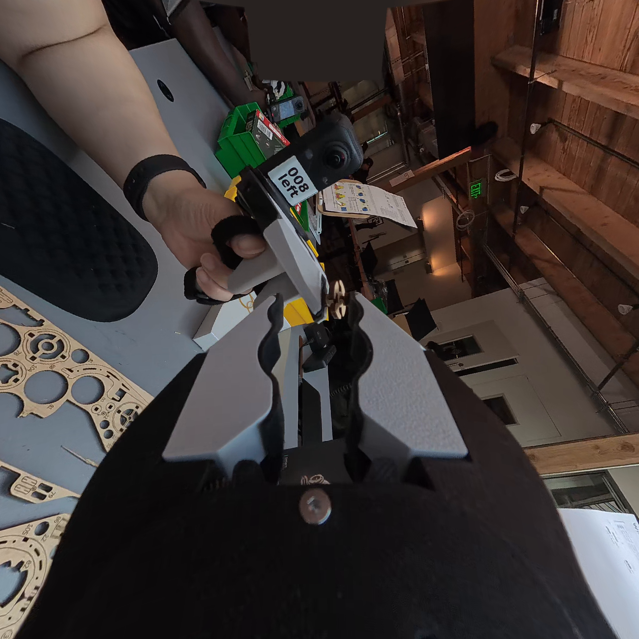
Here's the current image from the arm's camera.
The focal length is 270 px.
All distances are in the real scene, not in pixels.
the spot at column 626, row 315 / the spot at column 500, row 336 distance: 1.49 m.
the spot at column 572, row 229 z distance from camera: 3.73 m.
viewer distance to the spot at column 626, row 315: 3.35 m.
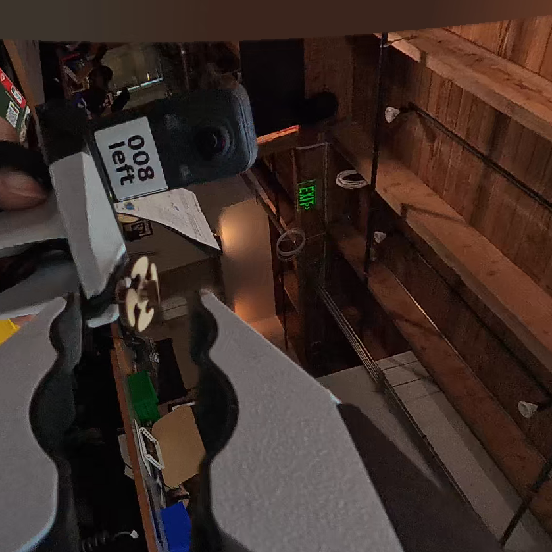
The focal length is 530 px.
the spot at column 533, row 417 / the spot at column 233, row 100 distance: 4.81 m.
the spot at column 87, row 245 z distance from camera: 0.15 m.
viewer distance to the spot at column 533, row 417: 4.54 m.
